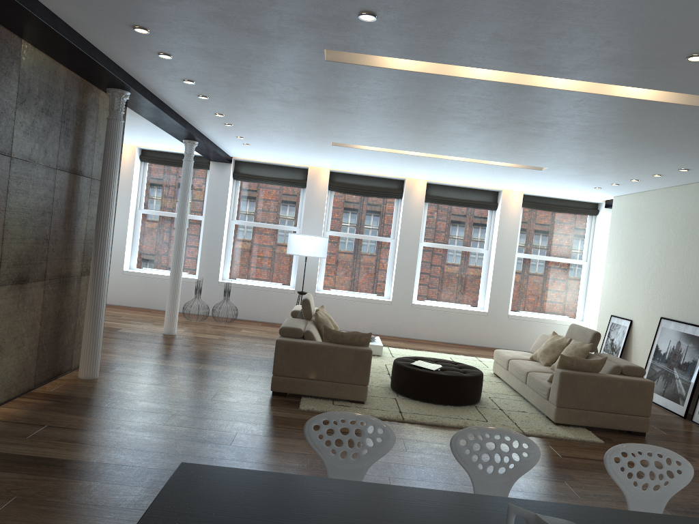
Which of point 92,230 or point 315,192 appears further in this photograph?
point 315,192

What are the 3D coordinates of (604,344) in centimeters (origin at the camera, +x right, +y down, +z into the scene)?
(420, 136, 997)

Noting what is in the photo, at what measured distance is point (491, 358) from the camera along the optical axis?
33.7 ft

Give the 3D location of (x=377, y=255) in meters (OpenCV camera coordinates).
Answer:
(0.54, -0.13, 11.75)

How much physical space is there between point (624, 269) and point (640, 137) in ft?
14.5

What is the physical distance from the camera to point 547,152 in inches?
283

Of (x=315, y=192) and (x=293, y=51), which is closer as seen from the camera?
(x=293, y=51)

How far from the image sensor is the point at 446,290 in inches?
465

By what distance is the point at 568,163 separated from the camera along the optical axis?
25.4 feet

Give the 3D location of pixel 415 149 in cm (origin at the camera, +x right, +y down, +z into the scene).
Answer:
(88, -150, 807)

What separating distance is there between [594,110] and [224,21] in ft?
10.2

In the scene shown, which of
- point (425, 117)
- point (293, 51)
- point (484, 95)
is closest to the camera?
point (293, 51)

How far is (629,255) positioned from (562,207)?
2238 millimetres

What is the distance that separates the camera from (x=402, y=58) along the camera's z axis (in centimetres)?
431

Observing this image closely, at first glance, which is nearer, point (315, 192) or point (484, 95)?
point (484, 95)

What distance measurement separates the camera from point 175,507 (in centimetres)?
194

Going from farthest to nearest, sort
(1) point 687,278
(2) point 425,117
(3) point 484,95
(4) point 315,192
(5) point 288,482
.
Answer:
(4) point 315,192 > (1) point 687,278 > (2) point 425,117 > (3) point 484,95 > (5) point 288,482

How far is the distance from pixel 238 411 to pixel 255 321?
588 cm

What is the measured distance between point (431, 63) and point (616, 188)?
6.06 meters

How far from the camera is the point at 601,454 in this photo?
18.1ft

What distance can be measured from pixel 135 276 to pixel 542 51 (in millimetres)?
9287

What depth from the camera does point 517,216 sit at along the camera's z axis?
37.6 feet

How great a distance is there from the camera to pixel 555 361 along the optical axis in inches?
308
